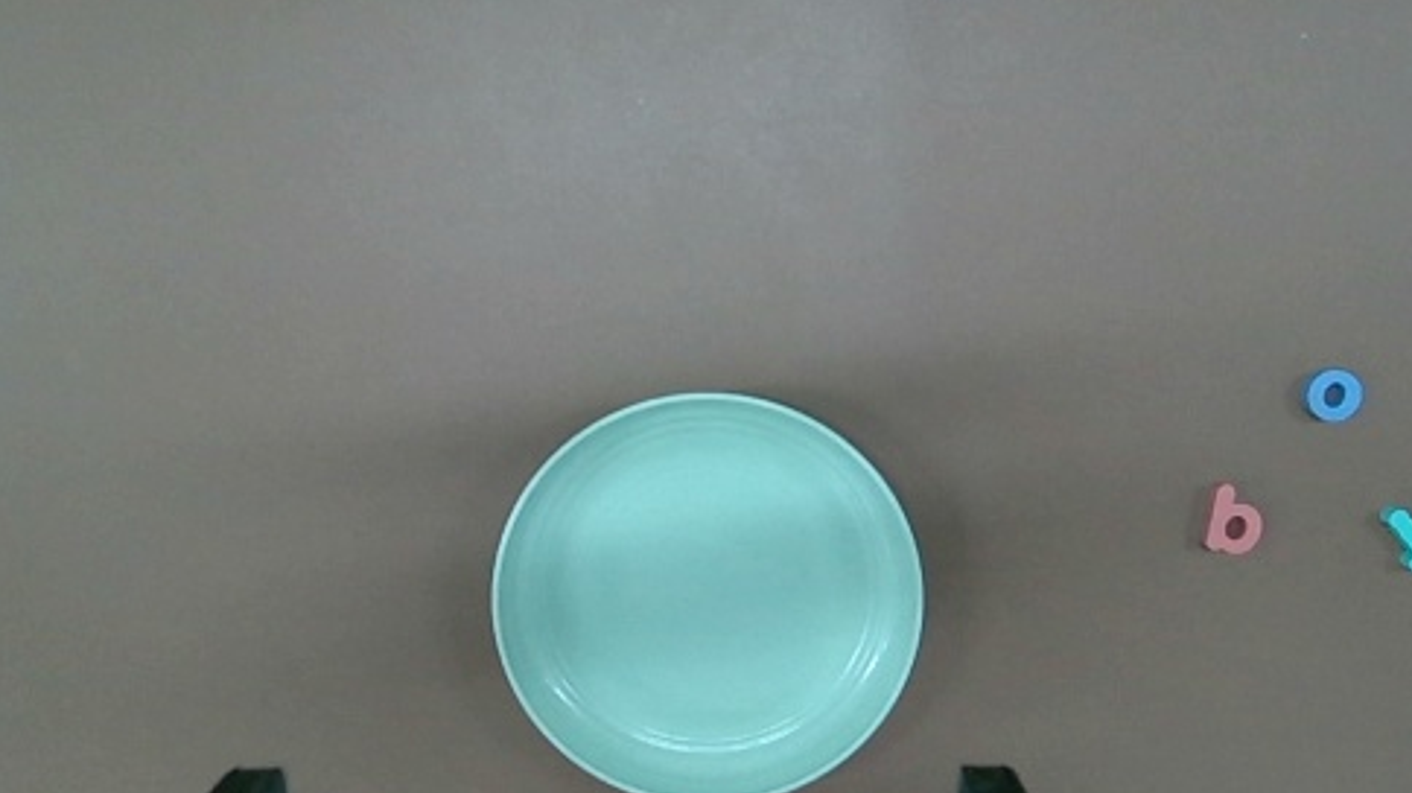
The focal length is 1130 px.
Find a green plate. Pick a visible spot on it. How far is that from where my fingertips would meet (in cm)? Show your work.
Where the fingertips would meet: at (626, 792), depth ≈ 16.4 cm
Green plate: at (704, 569), depth ≈ 53.8 cm
Forward = object depth - fingertip depth = 53.8 - 16.4 = 37.4 cm
Right of the fingertips ≈ 1.4 cm
Down from the fingertips ≈ 3.5 cm
Total distance = √(forward² + right² + down²) = √(37.4² + 1.4² + 3.5²) = 37.6 cm
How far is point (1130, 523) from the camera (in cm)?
53.9
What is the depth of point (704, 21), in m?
0.512
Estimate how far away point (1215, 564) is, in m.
0.541
